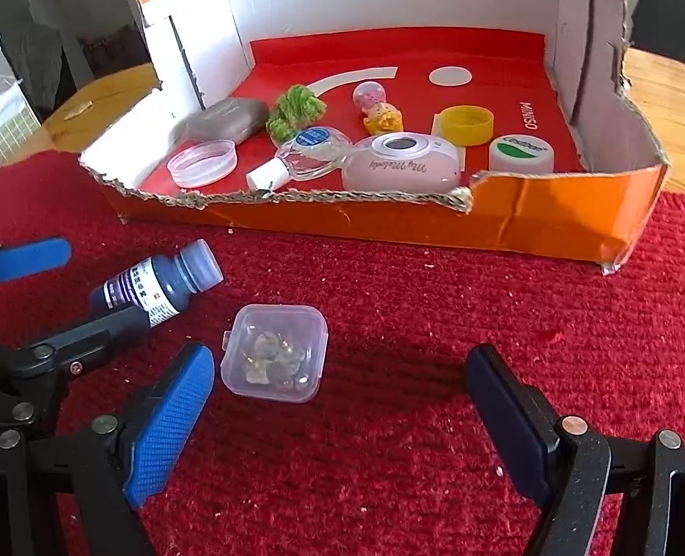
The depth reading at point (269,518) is 10.0 centimeters.
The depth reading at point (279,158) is 17.5 centimeters.
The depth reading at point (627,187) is 9.0 centimeters.
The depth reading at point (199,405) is 10.2 centimeters.
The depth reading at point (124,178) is 20.1 centimeters.
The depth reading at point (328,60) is 28.1 centimeters.
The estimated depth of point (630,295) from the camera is 12.0 centimeters.
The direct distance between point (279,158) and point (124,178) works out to 11.1 centimeters.
